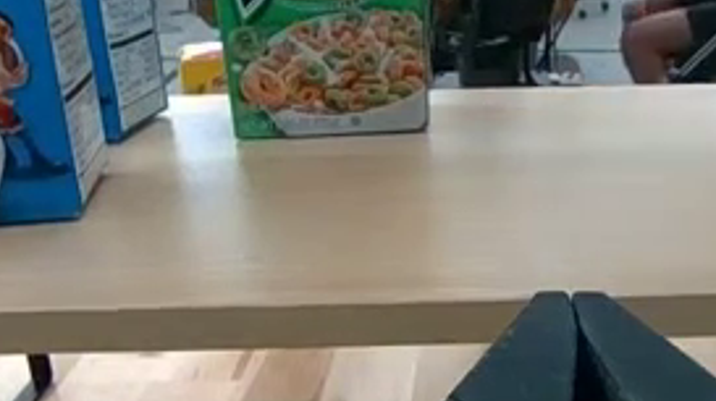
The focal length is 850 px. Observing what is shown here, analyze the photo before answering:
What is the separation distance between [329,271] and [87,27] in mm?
128

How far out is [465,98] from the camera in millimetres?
362

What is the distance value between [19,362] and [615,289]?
1.211 ft

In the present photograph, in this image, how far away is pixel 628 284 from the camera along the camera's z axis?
0.19 meters

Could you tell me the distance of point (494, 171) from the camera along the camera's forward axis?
27.6cm

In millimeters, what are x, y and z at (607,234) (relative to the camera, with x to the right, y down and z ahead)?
(67, 9, 221)

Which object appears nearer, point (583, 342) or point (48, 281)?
point (583, 342)

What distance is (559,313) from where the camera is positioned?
0.309 ft

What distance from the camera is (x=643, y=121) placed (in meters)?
0.31

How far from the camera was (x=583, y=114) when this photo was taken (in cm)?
32.9

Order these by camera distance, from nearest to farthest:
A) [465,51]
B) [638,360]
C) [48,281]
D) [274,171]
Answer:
[638,360]
[48,281]
[274,171]
[465,51]

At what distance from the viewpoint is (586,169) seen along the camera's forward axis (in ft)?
0.90

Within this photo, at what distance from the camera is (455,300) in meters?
0.20

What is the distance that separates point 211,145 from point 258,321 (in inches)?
5.03

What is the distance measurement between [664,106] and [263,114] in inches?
6.22

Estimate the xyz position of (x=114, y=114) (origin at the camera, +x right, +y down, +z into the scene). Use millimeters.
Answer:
(-82, -30, 311)

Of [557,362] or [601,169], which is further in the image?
[601,169]

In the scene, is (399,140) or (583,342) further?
(399,140)

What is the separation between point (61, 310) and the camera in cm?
21.1

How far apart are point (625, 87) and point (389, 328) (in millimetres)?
211

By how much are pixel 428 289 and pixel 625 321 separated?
113mm

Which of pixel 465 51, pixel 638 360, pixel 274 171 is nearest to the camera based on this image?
pixel 638 360

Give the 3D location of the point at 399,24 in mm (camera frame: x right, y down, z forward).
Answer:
(16, -62, 302)
